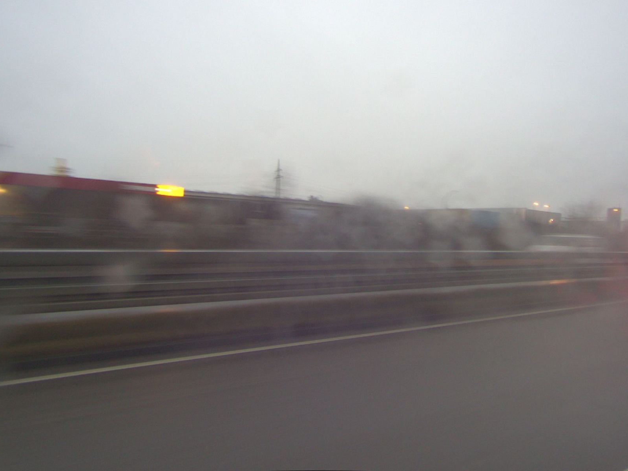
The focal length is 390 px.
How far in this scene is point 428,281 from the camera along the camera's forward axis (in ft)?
26.4

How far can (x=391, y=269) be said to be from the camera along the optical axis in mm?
7915

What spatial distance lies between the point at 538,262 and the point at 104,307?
1055 cm

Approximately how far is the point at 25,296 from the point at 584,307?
9230 millimetres

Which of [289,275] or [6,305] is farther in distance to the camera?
[289,275]

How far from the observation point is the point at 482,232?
31276mm

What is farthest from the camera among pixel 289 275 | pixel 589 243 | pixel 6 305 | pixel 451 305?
pixel 589 243

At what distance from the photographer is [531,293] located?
30.7 ft

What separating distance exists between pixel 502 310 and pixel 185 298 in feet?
20.9

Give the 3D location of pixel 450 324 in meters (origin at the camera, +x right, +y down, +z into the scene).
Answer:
(2.31, 1.44, 6.49)

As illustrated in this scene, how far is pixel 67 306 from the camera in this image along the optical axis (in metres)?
4.86

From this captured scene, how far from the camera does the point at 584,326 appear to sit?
6.55m

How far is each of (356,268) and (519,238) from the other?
3138 centimetres

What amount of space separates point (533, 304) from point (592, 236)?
63.9ft

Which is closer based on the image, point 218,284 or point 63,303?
point 63,303

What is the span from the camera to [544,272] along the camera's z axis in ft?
32.9

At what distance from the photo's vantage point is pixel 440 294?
29.4ft

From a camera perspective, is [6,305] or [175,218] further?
[175,218]

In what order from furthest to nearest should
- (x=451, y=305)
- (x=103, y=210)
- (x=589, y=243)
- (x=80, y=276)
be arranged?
(x=589, y=243) > (x=103, y=210) > (x=451, y=305) > (x=80, y=276)

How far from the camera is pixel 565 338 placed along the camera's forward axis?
593cm

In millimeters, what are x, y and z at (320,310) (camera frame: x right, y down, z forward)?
(121, 1314, 7057)

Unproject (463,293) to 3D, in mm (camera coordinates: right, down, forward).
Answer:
(3625, 1346, 9292)

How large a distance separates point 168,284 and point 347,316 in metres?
2.98
